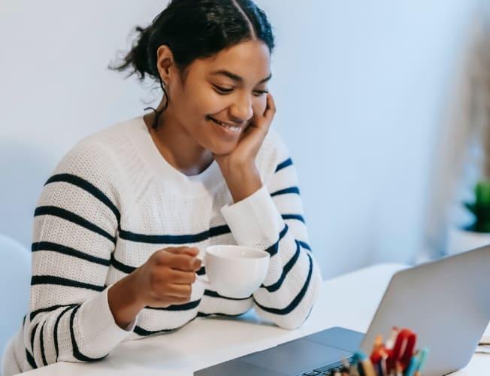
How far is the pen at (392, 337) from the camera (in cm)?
108.1
